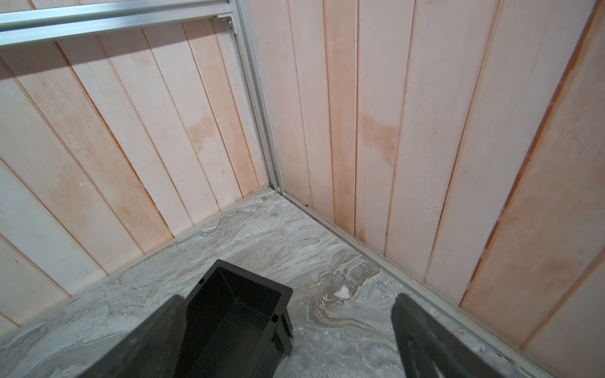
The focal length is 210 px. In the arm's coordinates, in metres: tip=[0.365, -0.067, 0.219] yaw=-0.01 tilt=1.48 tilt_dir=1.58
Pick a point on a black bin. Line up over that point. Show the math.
Black bin: pixel (238, 332)
Spot straight below the gripper: below the picture
Error right in the picture ~ -0.128 m
Error up in the picture ~ 0.101 m
Picture right, in the arm's axes = (cos(yaw), sin(yaw)) = (cos(-0.01), sin(-0.01)) = (1.000, -0.010)
Picture up, in the arm's axes = (-sin(yaw), cos(yaw)) = (0.010, 1.000)
Move = error right * picture right + error up * picture up = -0.128 * (1.000, -0.010) + 0.101 * (0.010, 1.000) = (-0.127, 0.102) m
Goal = tip + move = (0.365, -0.067) + (-0.127, 0.102) = (0.238, 0.035) m
Length of the move = sqrt((-0.127)**2 + 0.102**2) = 0.163 m
Lined up before moving (within 0.02 m)? 0.163 >= 0.02, so no
